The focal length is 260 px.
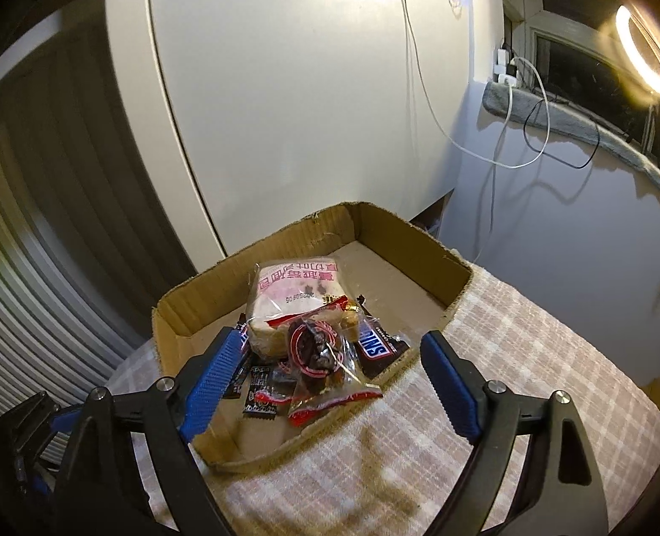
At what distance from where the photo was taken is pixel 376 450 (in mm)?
165

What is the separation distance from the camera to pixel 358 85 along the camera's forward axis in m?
0.281

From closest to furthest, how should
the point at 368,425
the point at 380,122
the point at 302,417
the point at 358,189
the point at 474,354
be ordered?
the point at 302,417 → the point at 368,425 → the point at 474,354 → the point at 380,122 → the point at 358,189

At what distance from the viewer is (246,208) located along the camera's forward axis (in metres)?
0.281

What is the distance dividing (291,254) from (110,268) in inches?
11.55

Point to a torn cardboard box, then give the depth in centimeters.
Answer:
(411,236), 25.5 centimeters

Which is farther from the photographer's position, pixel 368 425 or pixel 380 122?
pixel 380 122

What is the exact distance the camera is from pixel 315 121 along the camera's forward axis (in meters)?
0.276

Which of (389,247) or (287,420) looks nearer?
(287,420)

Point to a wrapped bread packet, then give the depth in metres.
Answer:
(293, 308), 0.190 metres

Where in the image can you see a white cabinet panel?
(284, 121)

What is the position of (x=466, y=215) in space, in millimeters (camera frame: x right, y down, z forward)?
(397, -150, 675)

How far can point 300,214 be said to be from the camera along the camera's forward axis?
34.2 centimetres

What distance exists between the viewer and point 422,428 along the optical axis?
17.3cm

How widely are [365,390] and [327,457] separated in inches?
3.42

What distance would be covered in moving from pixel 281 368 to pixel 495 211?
667 mm

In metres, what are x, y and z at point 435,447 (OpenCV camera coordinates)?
(0.084, 0.144, 0.159)

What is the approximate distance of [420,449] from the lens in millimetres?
161

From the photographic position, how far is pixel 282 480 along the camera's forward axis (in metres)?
0.150

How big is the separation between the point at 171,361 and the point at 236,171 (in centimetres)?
19.5
